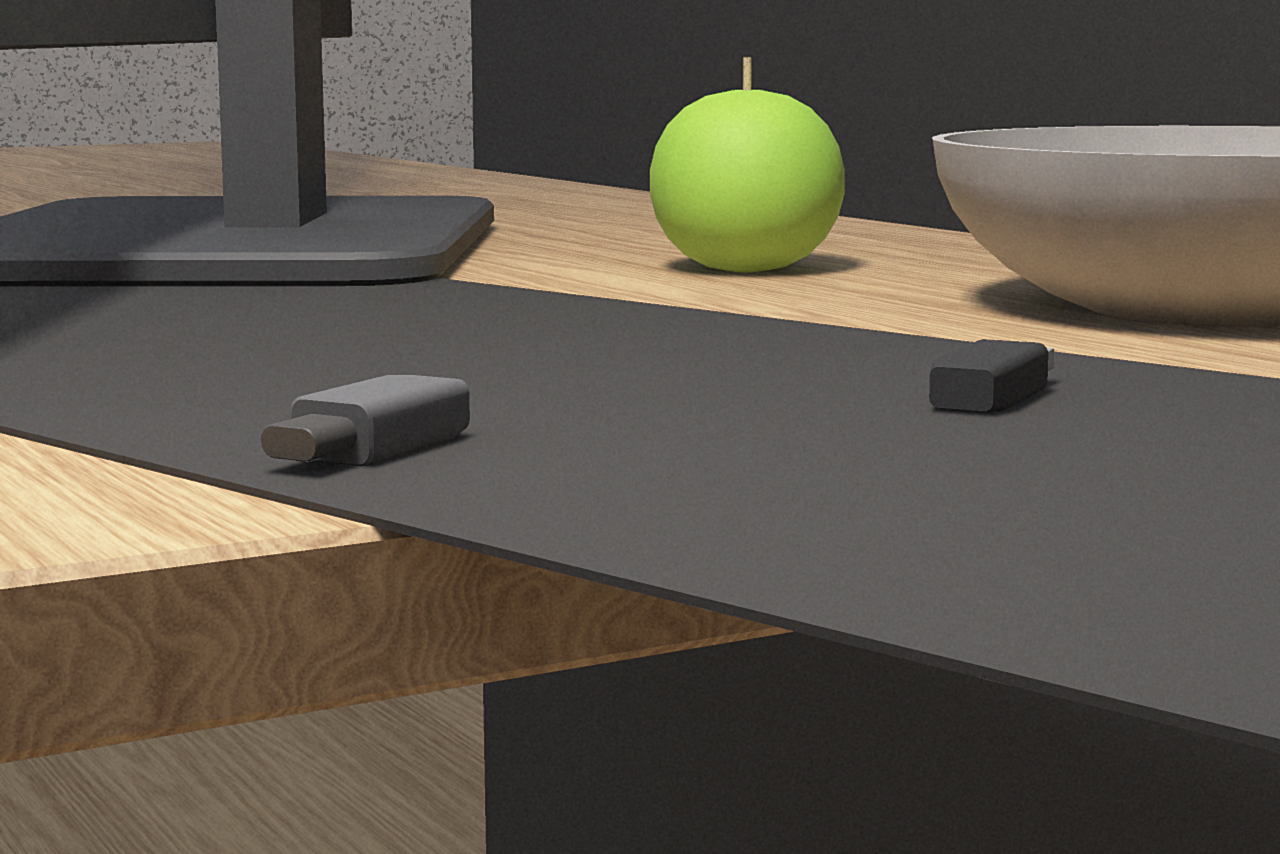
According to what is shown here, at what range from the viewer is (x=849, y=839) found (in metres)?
1.23

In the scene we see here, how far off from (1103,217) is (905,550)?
0.23 m

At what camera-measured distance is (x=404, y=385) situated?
1.276 feet

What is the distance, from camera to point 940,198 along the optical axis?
3.614 feet

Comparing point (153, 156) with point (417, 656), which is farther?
point (153, 156)

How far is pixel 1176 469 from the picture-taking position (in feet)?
1.21

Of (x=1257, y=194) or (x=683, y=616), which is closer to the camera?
(x=683, y=616)

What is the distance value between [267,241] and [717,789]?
2.513ft

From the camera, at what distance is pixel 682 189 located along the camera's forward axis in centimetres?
65.6

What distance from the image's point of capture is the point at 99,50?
2674 millimetres

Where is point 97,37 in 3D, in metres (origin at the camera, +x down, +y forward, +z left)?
(-0.102, 0.565, 0.142)

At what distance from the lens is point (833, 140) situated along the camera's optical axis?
66.9cm

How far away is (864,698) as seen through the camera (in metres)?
1.20

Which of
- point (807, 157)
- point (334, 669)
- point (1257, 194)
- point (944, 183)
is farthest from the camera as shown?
point (807, 157)

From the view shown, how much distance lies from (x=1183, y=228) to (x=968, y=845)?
2.212 feet

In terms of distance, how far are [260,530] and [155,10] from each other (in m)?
0.33

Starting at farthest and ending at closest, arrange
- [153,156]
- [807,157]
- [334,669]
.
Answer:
1. [153,156]
2. [807,157]
3. [334,669]

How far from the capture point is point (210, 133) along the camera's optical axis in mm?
2729

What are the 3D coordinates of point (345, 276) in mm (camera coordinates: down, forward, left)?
(-44, 632, 86)

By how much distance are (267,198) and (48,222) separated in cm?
8.2

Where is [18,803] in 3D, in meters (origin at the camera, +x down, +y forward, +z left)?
(0.419, 2.396, 0.691)

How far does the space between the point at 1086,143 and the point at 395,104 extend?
2.21 metres
